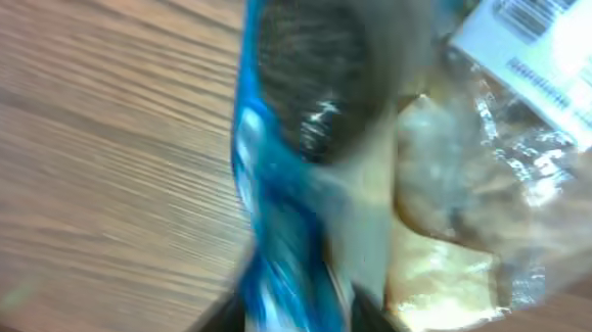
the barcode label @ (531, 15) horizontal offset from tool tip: Right 2 inches.
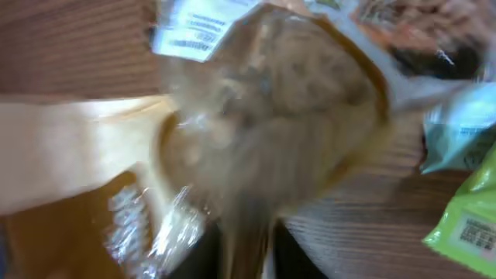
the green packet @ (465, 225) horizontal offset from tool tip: Right 4 inches.
